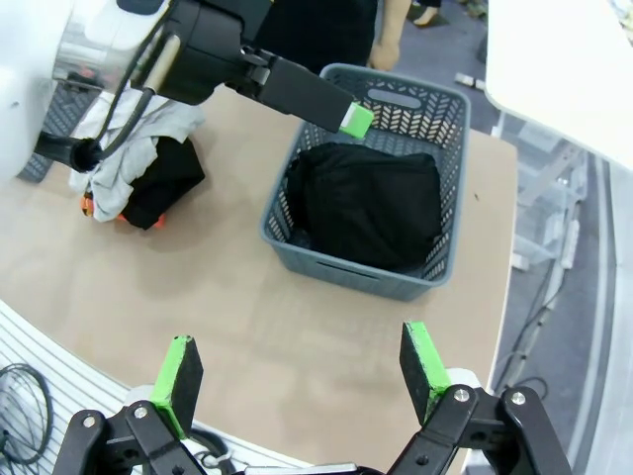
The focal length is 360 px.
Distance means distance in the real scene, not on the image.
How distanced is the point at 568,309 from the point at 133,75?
1.720 metres

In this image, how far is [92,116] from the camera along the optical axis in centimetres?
46.9

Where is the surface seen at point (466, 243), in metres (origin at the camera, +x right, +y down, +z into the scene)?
(0.229, -0.004, 0.517)

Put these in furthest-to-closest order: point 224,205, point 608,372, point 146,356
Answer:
point 608,372, point 224,205, point 146,356

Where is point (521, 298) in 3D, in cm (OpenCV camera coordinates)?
(87.6, 22.1, 135.2)

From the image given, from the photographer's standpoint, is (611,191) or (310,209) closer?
(310,209)

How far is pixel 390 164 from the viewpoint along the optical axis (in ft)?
1.383

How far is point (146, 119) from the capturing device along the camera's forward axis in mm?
477

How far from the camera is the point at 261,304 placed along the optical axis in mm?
499

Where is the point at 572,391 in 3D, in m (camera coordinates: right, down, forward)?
(1.106, 0.626, 1.181)

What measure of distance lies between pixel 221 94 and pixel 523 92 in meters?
0.645

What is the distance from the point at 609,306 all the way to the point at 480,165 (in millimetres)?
1371

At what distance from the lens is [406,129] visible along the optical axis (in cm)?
57.3

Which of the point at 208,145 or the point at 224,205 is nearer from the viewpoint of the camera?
the point at 224,205

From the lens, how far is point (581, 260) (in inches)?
54.60

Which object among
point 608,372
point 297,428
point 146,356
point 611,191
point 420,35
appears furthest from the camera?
point 420,35

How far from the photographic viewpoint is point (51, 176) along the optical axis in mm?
611

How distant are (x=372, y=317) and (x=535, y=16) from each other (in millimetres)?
1039

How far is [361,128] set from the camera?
0.818 feet

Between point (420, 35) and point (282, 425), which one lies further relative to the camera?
point (420, 35)

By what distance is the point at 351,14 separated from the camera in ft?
2.245

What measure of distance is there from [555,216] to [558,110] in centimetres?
96.2

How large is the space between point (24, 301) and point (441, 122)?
2.655 feet
